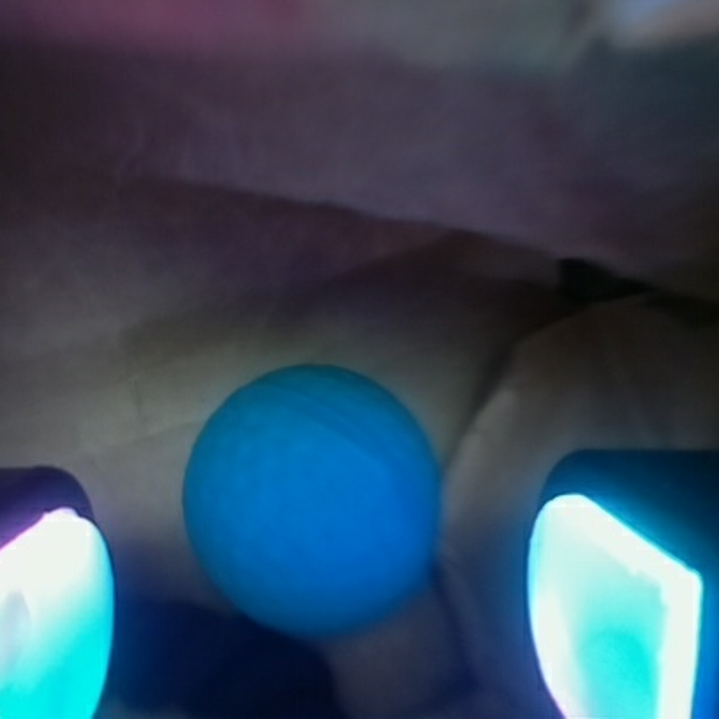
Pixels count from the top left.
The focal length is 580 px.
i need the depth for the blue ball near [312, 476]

~8.4cm

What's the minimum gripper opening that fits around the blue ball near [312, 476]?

~4.0cm

